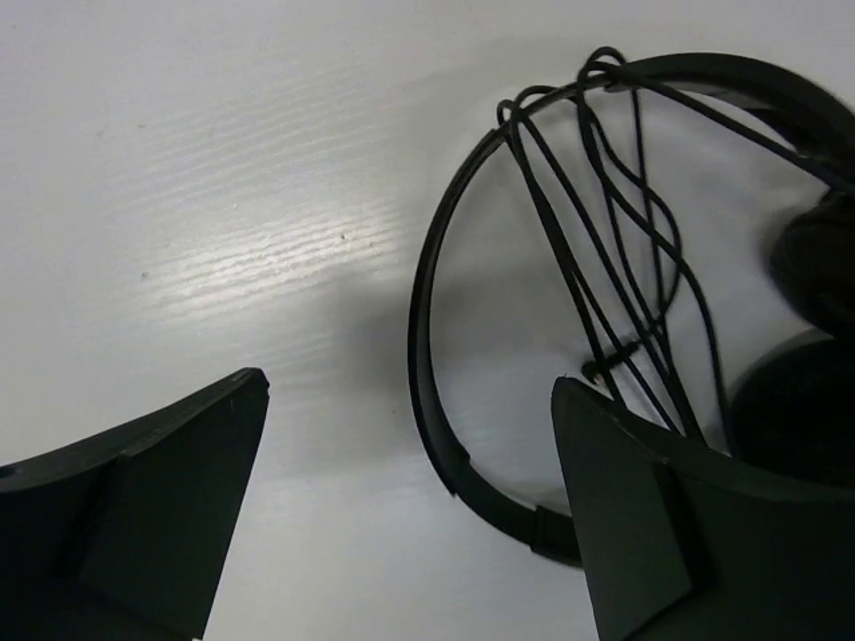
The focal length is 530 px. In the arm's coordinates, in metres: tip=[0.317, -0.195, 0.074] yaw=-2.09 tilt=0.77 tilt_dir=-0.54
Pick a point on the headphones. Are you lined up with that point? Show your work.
Headphones: at (788, 421)
Where the gripper would land if lowered straight down: (409, 354)
Gap right in the picture: about 0.136 m
Gap up in the picture: about -0.022 m
Picture right, in the arm's axes = (cos(yaw), sin(yaw)) = (cos(-2.09), sin(-2.09)) = (-0.496, -0.868)
Picture up, in the arm's axes = (-sin(yaw), cos(yaw)) = (0.868, -0.496)
Move = gap right * picture right + gap up * picture up = 0.136 * (-0.496, -0.868) + (-0.022) * (0.868, -0.496) = (-0.087, -0.107) m
New position = tip + move = (0.317, -0.195) + (-0.087, -0.107) = (0.230, -0.302) m
Distance to move = sqrt((-0.087)^2 + (-0.107)^2) = 0.138 m
Lined up (within 0.02 m)? 0.138 >= 0.02, so no
